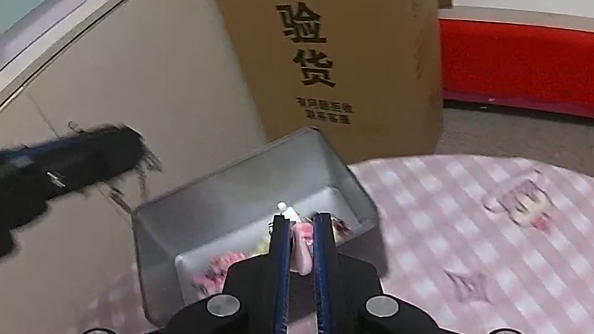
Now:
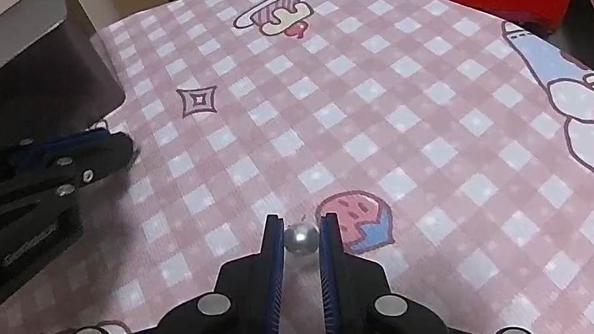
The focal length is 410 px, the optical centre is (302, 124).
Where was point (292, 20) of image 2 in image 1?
[534, 210]
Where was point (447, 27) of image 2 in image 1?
out of view
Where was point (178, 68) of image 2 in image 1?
[439, 247]
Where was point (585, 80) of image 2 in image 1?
out of view
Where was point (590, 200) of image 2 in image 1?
out of view
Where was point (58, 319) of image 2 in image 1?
out of view
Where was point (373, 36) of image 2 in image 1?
out of view
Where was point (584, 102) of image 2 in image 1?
out of view
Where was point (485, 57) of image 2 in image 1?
out of view
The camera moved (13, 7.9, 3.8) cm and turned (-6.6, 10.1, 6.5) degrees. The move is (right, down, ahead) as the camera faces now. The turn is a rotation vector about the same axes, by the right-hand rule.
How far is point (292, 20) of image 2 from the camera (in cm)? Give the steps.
In image 1: (534, 210)
Lens distortion: too large to triangulate
Estimated depth ≈ 25.0 cm
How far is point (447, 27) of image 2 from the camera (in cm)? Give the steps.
In image 1: out of view, so can't triangulate
Estimated depth ≈ 21.8 cm
